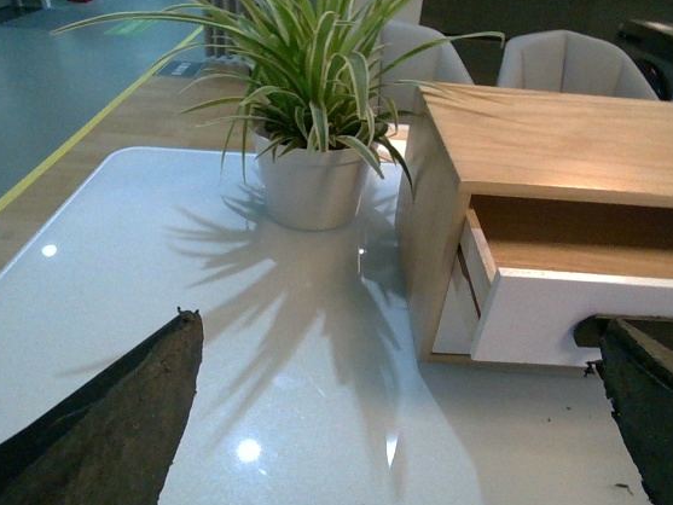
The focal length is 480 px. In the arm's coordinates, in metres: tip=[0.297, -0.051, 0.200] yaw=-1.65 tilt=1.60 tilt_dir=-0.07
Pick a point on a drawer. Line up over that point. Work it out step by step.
Drawer: pixel (573, 309)
Spot straight below the gripper: below the picture
Offset right in the picture ≈ 0.145 m
Offset up in the picture ≈ 0.170 m
Picture right, in the arm's axes = (cos(yaw), sin(yaw)) = (cos(-1.65), sin(-1.65)) = (-0.079, -0.997)
Picture up, in the arm's axes = (-sin(yaw), cos(yaw)) = (0.997, -0.079)
Move = offset right × picture right + offset up × picture up = 0.145 × (-0.079, -0.997) + 0.170 × (0.997, -0.079) = (0.158, -0.158) m
New position = tip + move = (0.297, -0.051) + (0.158, -0.158) = (0.455, -0.209) m
Distance to move = √(0.158² + (-0.158)²) = 0.223 m
Lined up already (within 0.02 m)? 0.223 ≥ 0.02, so no
